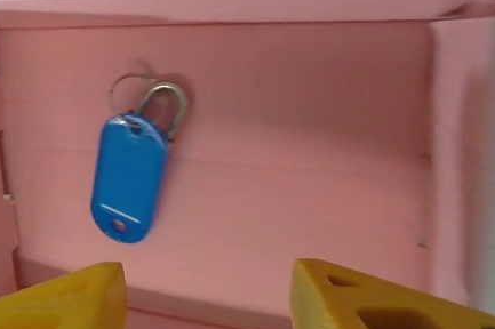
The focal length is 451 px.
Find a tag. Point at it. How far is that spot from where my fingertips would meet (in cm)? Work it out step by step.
Where the fingertips would meet: at (206, 286), depth ≈ 9.3 cm
Tag: at (130, 175), depth ≈ 14.2 cm
Forward = object depth − fingertip depth = 14.2 − 9.3 = 4.9 cm
Right of the fingertips ≈ -2.3 cm
Down from the fingertips ≈ -1.7 cm
Distance = √(forward² + right² + down²) = √(4.9² + (-2.3)² + (-1.7)²) = 5.7 cm
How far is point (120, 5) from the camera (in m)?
0.111
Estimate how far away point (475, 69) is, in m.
0.113
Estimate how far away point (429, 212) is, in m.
0.123
